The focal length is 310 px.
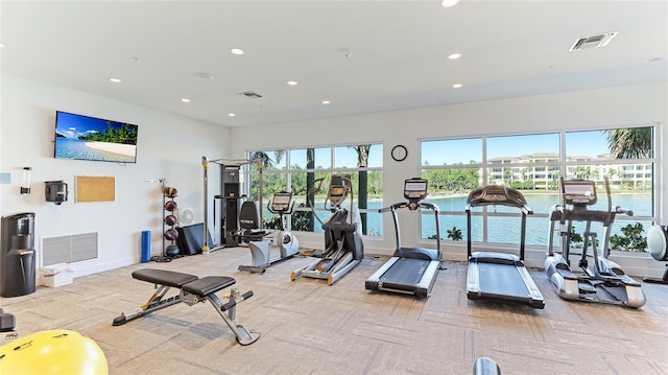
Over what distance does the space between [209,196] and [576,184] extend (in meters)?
7.36

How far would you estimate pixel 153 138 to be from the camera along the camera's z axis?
6371mm

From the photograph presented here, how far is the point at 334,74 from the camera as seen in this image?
4.45 metres

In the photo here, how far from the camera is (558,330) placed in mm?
3127

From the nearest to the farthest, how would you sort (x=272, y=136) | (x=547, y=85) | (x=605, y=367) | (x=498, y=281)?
(x=605, y=367) → (x=498, y=281) → (x=547, y=85) → (x=272, y=136)

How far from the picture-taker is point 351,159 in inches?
283

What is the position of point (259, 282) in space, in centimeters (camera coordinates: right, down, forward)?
(-114, 145, 475)

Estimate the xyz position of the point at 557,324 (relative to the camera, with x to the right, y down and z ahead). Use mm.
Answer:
(2352, 1436, 3268)

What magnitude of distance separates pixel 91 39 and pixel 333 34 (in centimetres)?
261

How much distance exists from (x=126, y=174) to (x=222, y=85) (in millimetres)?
2759

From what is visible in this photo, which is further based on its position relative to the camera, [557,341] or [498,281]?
[498,281]

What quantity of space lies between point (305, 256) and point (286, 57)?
401 centimetres

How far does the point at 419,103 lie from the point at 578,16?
319 centimetres

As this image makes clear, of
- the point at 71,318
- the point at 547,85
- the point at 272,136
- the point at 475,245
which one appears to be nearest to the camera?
the point at 71,318

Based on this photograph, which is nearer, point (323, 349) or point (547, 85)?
point (323, 349)

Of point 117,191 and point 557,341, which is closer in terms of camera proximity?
point 557,341

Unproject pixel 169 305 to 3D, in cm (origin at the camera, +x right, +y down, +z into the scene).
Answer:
(-178, 127, 336)

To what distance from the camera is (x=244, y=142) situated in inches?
325

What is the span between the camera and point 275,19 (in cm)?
298

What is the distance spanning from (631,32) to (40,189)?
787 cm

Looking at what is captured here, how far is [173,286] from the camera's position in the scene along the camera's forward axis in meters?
3.09

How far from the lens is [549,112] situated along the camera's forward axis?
5496 mm

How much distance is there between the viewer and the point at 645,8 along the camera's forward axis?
111 inches
